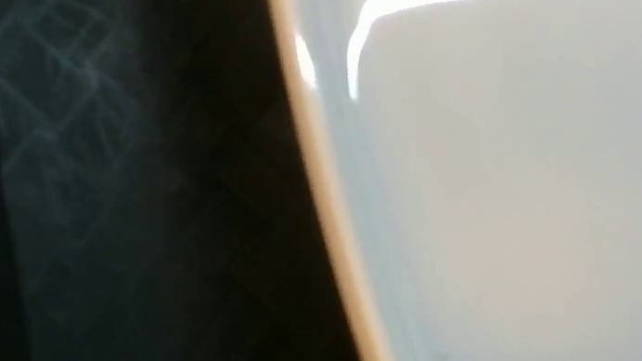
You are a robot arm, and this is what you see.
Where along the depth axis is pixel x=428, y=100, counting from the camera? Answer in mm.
The depth is 120 mm.
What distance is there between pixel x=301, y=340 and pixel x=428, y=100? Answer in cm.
Roughly 3.9 cm.
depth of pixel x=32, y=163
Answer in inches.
I'd estimate 3.6 in.
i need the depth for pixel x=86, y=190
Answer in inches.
Pixel x=86, y=190 sits about 3.7 in away.
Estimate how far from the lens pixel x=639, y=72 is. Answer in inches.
Estimated at 5.3 in.
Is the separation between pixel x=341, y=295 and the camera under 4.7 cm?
No.
